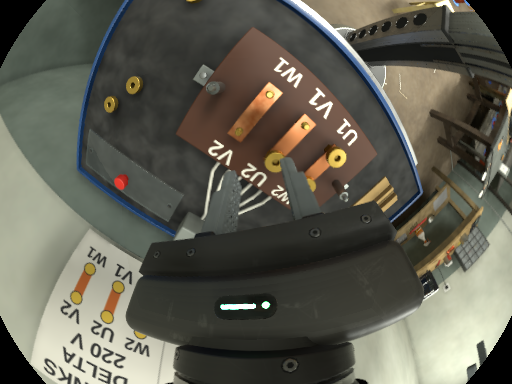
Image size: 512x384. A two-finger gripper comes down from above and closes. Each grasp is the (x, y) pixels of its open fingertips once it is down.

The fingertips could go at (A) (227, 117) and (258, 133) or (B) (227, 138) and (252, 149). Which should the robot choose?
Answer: A

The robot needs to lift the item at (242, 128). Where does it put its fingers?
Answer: [[239, 101], [267, 122]]

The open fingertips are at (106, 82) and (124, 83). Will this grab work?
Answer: No

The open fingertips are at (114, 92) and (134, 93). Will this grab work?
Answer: No

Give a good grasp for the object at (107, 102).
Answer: [[112, 89], [115, 117]]

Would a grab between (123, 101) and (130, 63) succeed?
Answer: No

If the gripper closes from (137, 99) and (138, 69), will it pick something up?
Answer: Yes

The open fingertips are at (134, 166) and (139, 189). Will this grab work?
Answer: No

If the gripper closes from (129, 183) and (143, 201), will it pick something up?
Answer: No

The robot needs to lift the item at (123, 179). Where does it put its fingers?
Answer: [[118, 168], [132, 187]]

